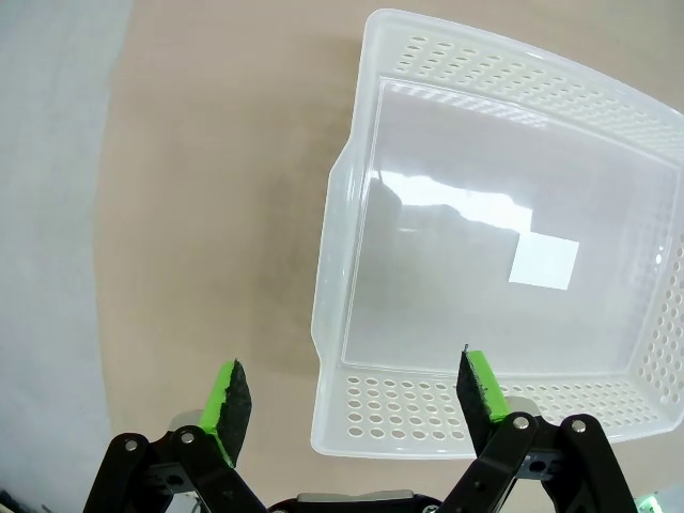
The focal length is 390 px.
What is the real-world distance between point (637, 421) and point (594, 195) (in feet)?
0.571

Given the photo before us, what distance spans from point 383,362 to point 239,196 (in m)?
0.145

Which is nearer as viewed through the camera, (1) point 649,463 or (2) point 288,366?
(2) point 288,366

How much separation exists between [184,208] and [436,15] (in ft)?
0.649

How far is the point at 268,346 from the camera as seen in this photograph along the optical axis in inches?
9.99

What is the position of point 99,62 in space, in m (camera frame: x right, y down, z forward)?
(-0.484, -0.400, 0.595)

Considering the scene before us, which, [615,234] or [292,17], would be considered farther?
[615,234]

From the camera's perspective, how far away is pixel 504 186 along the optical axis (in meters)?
0.227

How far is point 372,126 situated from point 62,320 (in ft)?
2.748

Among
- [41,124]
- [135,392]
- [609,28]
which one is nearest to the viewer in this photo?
[609,28]

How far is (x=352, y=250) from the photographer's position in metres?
0.236

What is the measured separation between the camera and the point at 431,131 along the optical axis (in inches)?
8.58

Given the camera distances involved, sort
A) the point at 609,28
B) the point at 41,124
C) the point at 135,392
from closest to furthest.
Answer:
the point at 609,28
the point at 135,392
the point at 41,124

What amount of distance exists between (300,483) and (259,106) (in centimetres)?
28.9

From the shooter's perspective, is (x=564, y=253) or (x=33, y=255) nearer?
(x=564, y=253)

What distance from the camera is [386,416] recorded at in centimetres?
21.6

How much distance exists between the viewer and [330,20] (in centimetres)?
19.9

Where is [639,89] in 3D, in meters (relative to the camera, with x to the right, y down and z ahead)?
(0.222, -0.129, 0.205)

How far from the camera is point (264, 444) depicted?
0.277 metres

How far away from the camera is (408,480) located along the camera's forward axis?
0.289 m

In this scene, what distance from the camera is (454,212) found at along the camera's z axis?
231 millimetres

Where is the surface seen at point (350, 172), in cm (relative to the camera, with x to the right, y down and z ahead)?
(0.3, -3.7, 15.7)

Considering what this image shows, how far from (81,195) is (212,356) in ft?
2.015
